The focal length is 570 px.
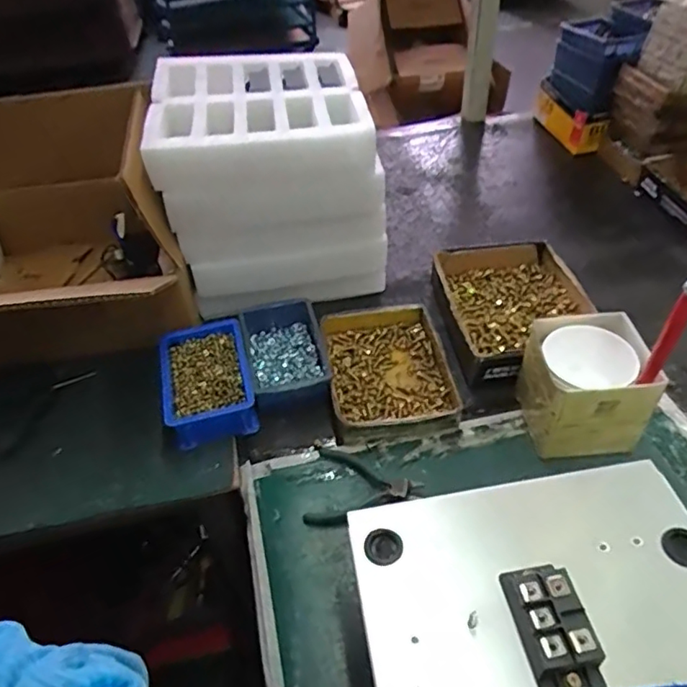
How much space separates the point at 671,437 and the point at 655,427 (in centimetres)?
1.8

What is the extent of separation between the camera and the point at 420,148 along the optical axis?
114.7 cm

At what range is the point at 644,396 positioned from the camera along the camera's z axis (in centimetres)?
55.3

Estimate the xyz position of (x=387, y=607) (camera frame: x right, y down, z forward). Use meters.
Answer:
(0.030, 0.185, 0.396)

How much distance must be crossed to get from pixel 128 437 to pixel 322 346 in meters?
0.26

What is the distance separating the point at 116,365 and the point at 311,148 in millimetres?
370

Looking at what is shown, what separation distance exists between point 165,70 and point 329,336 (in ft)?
1.46

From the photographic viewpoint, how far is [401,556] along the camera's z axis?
1.387 ft

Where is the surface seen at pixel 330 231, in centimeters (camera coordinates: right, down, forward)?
(-1.7, -14.0, 70.6)

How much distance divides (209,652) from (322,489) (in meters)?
0.54

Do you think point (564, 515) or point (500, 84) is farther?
point (500, 84)

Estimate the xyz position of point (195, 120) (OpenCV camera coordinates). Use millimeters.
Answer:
(-187, -281, 714)

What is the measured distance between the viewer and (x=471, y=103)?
1.21m

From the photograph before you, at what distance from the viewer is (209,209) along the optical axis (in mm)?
654

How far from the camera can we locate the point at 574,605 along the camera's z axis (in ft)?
1.20

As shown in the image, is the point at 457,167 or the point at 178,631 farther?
the point at 457,167

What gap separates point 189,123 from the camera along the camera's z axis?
714 millimetres

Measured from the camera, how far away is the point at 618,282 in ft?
2.74

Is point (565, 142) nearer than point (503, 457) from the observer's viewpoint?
No

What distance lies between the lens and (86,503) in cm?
58.9

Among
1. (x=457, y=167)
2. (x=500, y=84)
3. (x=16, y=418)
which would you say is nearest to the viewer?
(x=16, y=418)

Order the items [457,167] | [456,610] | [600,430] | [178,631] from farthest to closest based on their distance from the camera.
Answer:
[457,167], [178,631], [600,430], [456,610]

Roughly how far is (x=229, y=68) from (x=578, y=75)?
2.216 ft
